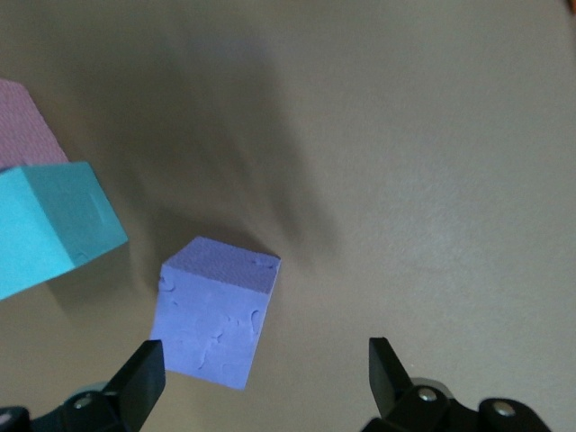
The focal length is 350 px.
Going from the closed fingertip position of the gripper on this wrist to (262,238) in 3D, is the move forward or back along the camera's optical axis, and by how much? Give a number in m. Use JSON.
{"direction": "forward", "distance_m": 0.074}

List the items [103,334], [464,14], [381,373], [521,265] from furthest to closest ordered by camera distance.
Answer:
[103,334]
[521,265]
[464,14]
[381,373]

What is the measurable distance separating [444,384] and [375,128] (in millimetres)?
188

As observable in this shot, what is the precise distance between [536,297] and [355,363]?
0.428 feet

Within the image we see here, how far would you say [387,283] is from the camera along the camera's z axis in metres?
0.24

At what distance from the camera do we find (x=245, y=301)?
0.19 meters

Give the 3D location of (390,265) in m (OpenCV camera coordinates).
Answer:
(0.068, 0.033, 0.235)

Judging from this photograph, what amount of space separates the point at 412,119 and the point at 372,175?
43 millimetres

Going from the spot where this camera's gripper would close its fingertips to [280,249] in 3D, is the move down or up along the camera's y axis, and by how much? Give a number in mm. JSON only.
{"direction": "up", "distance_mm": 38}

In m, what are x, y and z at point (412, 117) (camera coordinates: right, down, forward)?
(0.076, -0.062, 0.216)

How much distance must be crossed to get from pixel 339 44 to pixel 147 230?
17.7cm

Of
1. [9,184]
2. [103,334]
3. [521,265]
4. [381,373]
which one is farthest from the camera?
[103,334]

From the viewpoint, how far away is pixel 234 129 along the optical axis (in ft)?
0.74

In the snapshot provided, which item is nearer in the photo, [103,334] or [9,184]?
[9,184]

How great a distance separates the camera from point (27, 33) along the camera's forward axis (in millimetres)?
225

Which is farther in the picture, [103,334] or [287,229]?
[103,334]

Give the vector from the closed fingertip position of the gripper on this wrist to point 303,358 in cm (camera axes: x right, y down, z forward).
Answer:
(2.1, 4.3, 9.0)

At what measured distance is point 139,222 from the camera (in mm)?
243

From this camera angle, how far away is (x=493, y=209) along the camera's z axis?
0.732 feet

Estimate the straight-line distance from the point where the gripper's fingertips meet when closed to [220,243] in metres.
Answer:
0.09

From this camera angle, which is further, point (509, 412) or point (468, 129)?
point (468, 129)

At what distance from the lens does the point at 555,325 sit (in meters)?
0.23

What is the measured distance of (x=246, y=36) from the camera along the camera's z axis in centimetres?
21.5

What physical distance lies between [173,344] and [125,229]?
0.314 ft

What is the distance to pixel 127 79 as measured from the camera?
0.23 meters

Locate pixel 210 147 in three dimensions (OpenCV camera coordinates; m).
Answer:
(-0.053, -0.046, 0.229)
